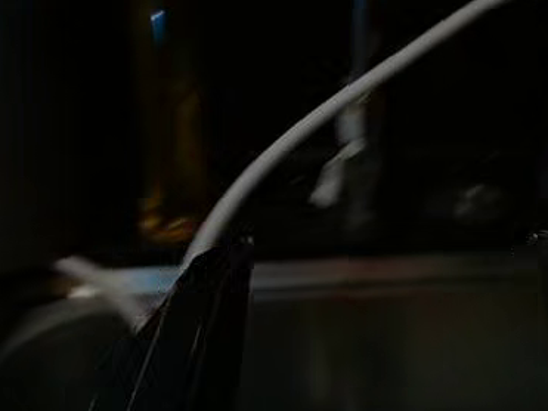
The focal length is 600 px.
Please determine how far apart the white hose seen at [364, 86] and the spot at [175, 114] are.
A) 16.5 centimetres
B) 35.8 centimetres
A
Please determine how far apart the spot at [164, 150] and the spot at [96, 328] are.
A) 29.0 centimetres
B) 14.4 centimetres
B
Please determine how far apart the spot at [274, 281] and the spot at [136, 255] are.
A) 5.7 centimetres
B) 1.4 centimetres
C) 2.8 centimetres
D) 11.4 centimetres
D
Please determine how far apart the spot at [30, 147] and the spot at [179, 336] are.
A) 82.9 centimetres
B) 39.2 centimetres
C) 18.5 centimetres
B
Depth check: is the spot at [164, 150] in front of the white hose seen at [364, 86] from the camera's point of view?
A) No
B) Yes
A
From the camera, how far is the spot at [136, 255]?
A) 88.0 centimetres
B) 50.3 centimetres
B
